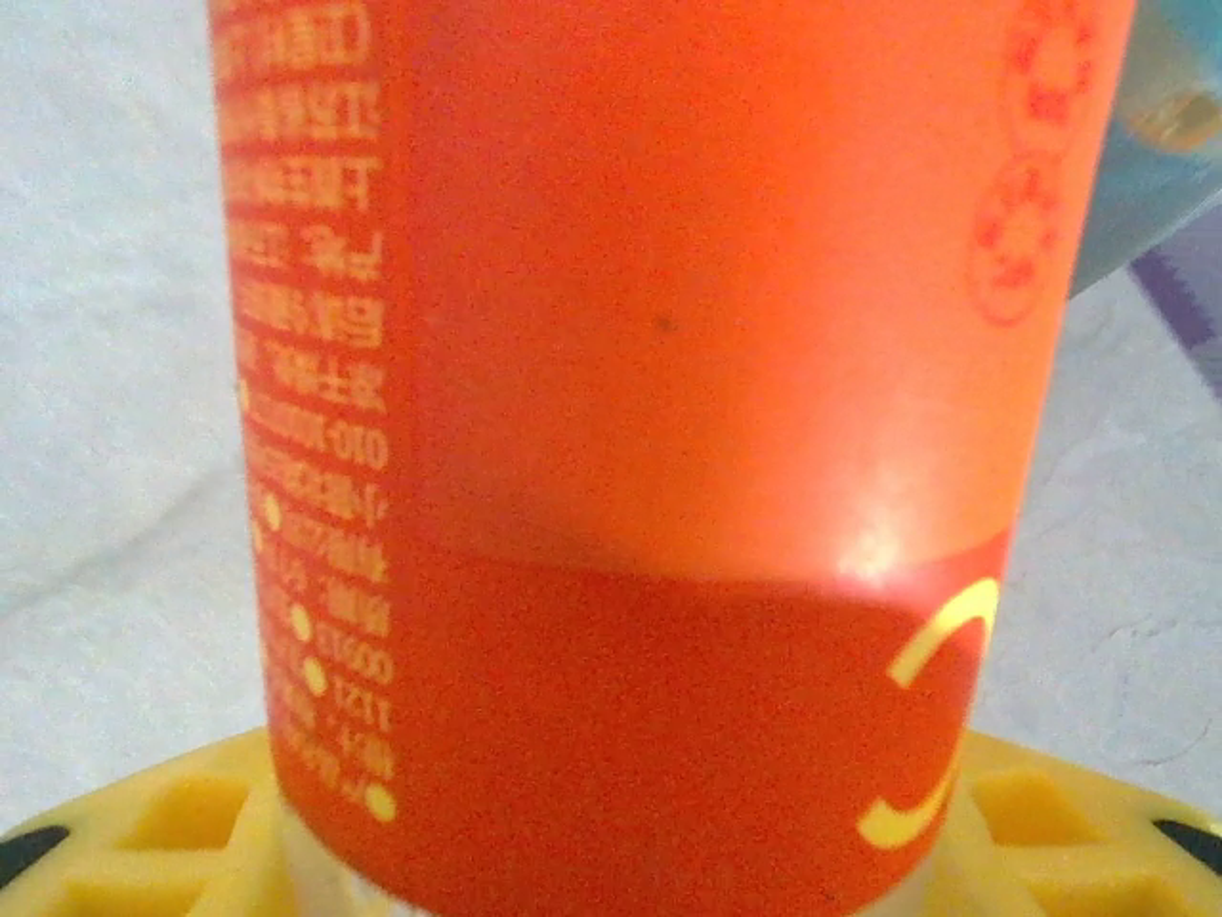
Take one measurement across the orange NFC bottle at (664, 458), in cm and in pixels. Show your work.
Real span: about 6.2 cm
Edges: (247, 458), (1028, 458)
Span in the image = 1028 - 247 = 781 px
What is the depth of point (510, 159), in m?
0.04
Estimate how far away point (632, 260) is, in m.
0.04
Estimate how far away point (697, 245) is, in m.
0.04
